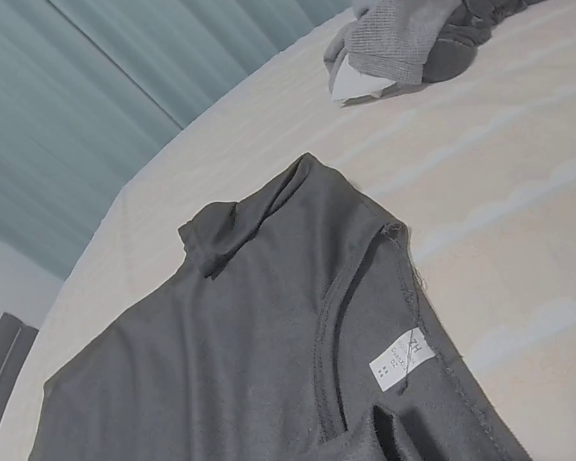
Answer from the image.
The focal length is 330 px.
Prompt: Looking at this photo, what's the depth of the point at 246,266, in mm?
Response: 291

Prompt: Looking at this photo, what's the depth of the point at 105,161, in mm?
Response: 1750

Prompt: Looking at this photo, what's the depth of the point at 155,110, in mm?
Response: 1588

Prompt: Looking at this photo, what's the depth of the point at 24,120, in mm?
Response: 1554

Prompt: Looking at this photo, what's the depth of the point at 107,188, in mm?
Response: 1858

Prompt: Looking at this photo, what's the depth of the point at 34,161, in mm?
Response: 1705

